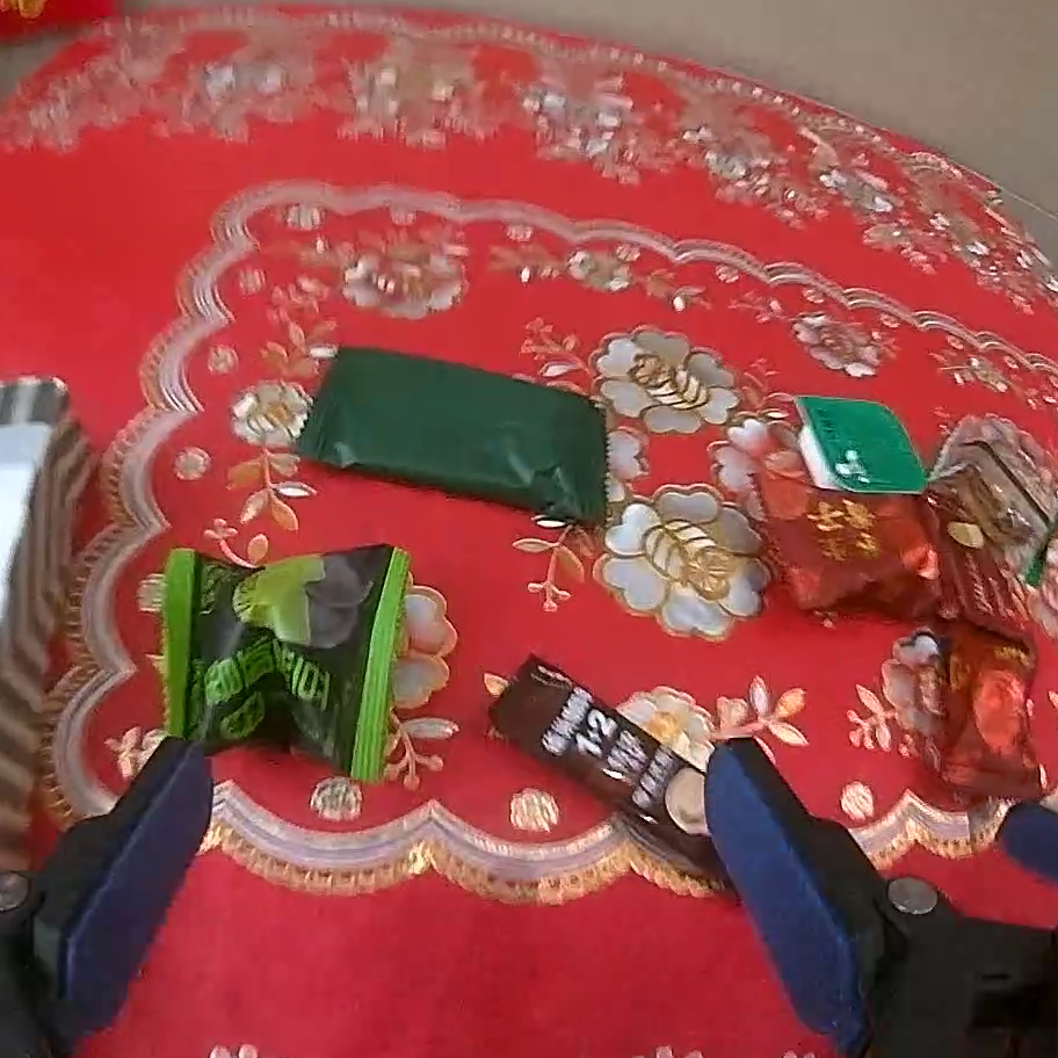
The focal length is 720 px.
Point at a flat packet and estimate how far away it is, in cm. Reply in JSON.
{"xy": [459, 444], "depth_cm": 21.6}
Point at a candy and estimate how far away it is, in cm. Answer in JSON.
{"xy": [285, 659], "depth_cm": 15.4}
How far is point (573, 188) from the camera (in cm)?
31.7
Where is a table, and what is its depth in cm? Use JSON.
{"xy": [442, 955], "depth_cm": 15.4}
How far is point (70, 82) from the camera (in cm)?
34.4
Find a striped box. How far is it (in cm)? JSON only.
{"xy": [24, 607], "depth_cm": 15.3}
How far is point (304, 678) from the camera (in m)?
0.15
